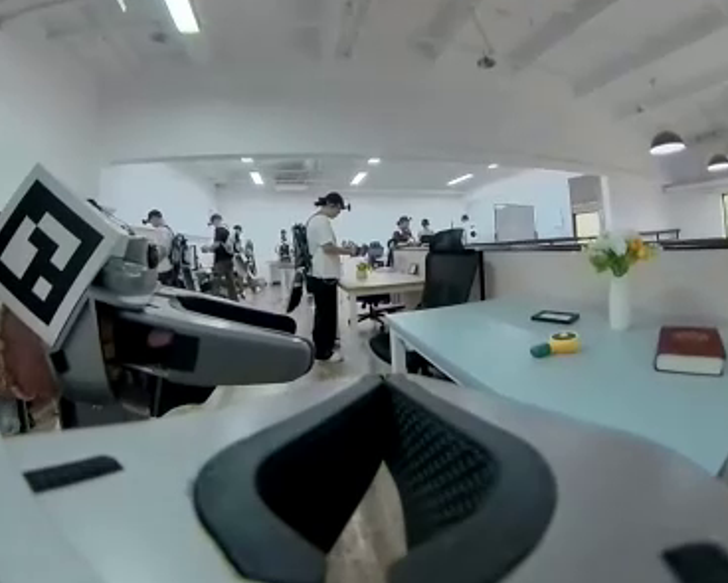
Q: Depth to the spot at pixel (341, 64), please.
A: Approximately 2.900 metres
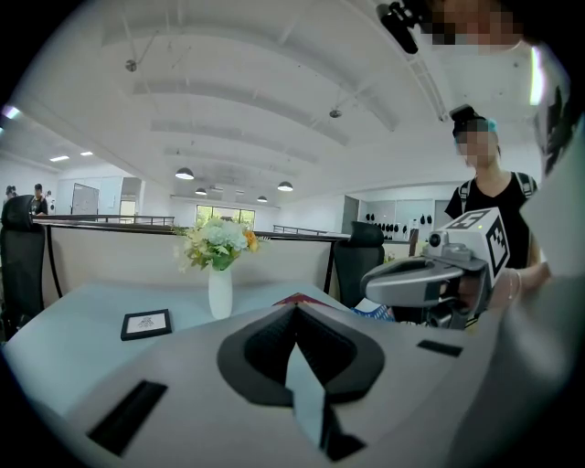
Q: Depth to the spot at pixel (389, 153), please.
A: Approximately 2.610 metres
